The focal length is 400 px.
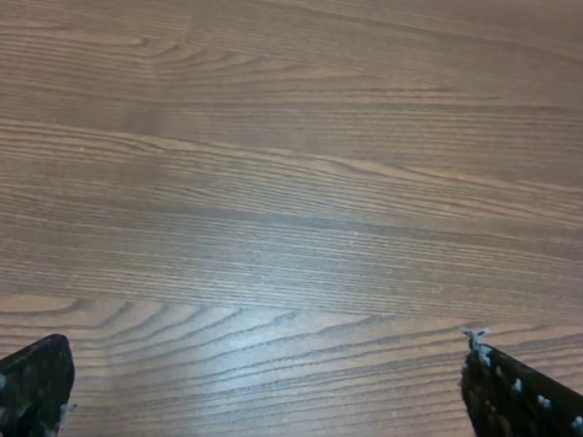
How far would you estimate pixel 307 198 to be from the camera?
399mm

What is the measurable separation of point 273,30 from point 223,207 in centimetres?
23.8

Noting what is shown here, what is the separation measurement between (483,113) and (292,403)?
0.403 m

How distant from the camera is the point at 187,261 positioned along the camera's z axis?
0.349 m

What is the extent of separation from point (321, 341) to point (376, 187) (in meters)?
0.169

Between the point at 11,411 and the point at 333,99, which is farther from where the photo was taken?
the point at 333,99

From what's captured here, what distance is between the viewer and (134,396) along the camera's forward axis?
301 millimetres

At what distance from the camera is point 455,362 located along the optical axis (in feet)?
1.219

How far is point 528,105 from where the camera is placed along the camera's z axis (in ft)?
1.713

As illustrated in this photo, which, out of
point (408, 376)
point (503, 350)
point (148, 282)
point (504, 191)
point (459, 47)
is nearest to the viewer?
point (148, 282)

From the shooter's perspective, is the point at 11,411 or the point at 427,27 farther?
the point at 427,27

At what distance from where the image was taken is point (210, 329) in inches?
13.08

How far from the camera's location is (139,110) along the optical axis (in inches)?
15.46

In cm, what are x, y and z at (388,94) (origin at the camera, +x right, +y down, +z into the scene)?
(11.4, -14.6, 47.5)

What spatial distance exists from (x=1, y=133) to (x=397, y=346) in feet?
1.342

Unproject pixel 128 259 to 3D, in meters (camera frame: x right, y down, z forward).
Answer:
(-0.140, 0.035, 0.337)

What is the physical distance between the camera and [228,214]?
373 millimetres

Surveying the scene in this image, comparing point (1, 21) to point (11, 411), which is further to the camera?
point (1, 21)

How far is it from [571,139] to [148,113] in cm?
51.1

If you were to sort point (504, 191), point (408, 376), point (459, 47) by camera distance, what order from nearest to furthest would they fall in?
point (408, 376) < point (504, 191) < point (459, 47)

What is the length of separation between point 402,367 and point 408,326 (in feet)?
0.121

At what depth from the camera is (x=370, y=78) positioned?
47.8 cm

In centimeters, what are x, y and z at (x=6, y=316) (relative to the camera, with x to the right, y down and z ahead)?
(-22.2, 7.7, 30.0)
